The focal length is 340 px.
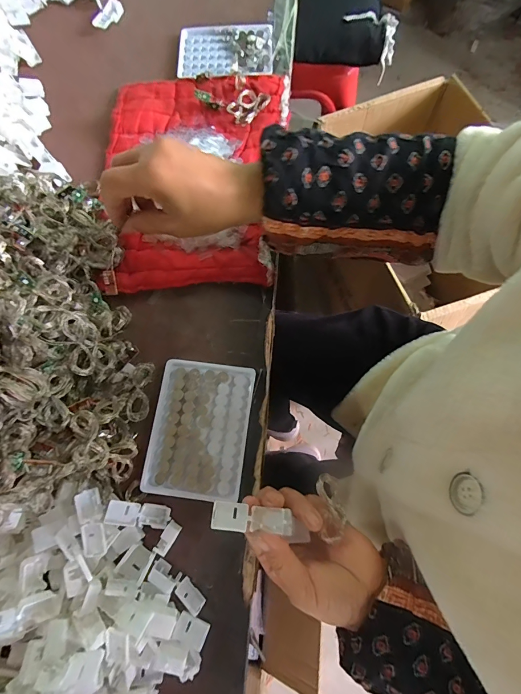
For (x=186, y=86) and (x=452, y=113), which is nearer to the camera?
(x=186, y=86)

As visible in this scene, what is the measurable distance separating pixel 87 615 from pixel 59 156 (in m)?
0.516

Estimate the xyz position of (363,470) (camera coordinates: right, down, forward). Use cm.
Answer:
(10.3, 12.4, 33.8)

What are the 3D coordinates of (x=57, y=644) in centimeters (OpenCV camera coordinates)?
(-16.4, 24.1, 27.3)

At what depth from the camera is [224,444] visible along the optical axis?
1.096 ft

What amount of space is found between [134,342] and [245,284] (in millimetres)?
138

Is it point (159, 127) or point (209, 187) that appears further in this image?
point (159, 127)

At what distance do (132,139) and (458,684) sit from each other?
2.041ft

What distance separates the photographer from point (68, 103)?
0.474 m

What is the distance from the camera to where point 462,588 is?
205mm

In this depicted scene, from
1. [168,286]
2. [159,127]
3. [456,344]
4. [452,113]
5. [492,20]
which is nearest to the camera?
[456,344]

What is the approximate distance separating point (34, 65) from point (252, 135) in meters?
0.347

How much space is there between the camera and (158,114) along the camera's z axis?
0.443 metres

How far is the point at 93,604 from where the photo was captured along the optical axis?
28.3 cm

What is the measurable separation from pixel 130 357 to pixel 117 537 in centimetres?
17.0

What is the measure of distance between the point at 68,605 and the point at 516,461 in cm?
35.7

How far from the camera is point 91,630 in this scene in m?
0.276

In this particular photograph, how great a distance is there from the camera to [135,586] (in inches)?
11.70

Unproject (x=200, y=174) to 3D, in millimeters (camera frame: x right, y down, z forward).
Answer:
(-47, -136, 265)

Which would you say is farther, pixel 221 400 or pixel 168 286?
pixel 168 286

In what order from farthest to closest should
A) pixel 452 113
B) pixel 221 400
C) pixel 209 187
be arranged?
pixel 452 113 > pixel 221 400 > pixel 209 187

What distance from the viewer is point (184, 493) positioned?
1.054ft

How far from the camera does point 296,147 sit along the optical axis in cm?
26.5
